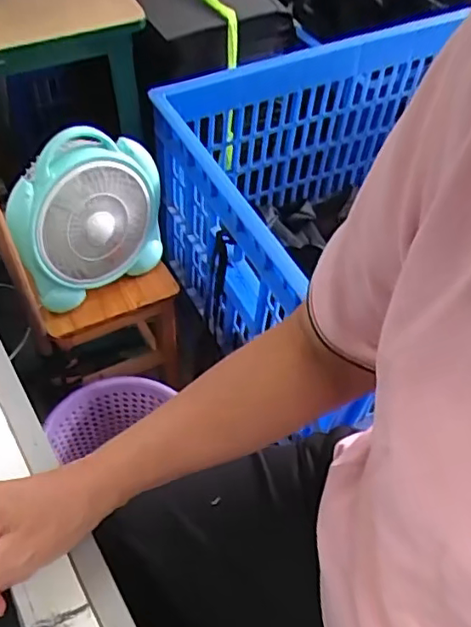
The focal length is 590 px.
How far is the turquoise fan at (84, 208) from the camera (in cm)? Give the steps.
Edges: (73, 126), (73, 309)
True span ≈ 27.3 cm
Span in pixels = 309 − 126 = 183 px
Depth = focal length × true span ÷ span in pixels = 590 × 27.3 ÷ 183 = 88.0 cm
